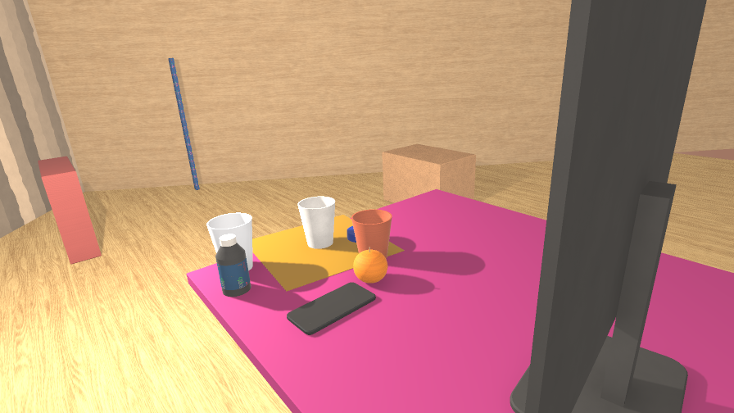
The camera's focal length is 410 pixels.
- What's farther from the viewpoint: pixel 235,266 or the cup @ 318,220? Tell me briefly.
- The cup @ 318,220 is further.
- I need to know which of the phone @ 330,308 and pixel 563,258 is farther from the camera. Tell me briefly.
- It's the phone @ 330,308.
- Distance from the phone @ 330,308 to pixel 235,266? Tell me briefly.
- That's roughly 7.9 inches.
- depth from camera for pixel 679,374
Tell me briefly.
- Depth: 21.5 inches.
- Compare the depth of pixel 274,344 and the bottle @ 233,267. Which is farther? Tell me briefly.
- The more distant is the bottle @ 233,267.
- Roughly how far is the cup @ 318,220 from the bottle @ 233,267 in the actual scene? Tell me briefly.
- That's roughly 9.1 inches.
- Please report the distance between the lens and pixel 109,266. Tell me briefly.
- It's about 92.7 inches away.
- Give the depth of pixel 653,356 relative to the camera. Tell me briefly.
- 22.8 inches, roughly.
